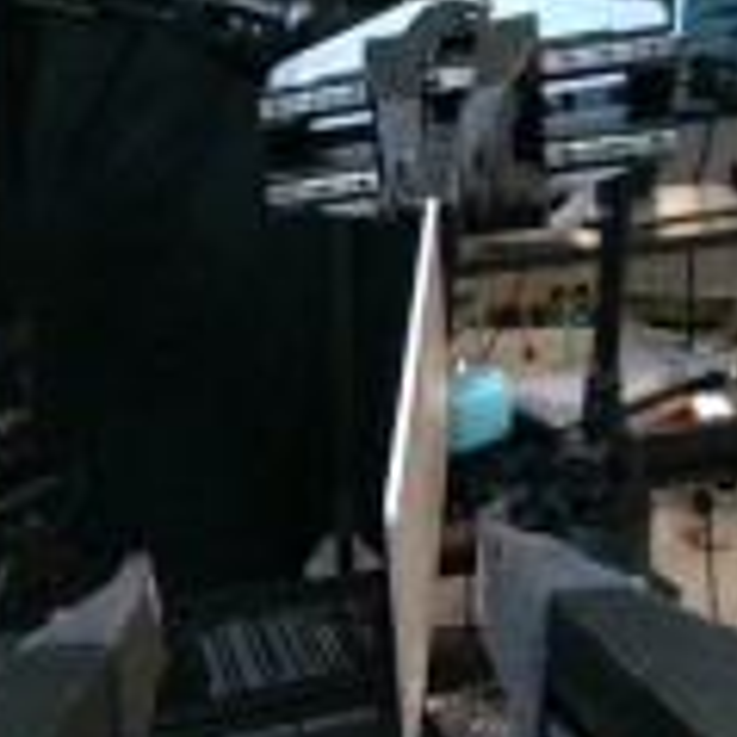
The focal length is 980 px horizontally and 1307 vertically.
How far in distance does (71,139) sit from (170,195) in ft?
0.299

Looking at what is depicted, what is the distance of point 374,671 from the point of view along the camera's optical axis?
0.768 m

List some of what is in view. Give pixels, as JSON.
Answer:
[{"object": "cleaver", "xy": [424, 504]}]

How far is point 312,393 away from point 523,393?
27.9cm

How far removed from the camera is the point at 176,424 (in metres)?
0.885

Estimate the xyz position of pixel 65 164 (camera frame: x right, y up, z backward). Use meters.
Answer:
(-0.260, 0.131, -0.821)

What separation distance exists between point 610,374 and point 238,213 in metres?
0.339

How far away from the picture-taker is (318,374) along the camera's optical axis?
92.1 centimetres

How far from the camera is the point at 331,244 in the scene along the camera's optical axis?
0.891 meters

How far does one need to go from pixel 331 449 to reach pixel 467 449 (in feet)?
0.519

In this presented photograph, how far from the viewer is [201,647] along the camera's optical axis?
0.816 meters

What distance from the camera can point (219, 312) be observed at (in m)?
0.883

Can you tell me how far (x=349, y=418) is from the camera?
914 millimetres

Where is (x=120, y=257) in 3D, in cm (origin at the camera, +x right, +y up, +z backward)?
(-21.9, 7.3, -84.7)

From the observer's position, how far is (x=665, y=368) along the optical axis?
1175 millimetres
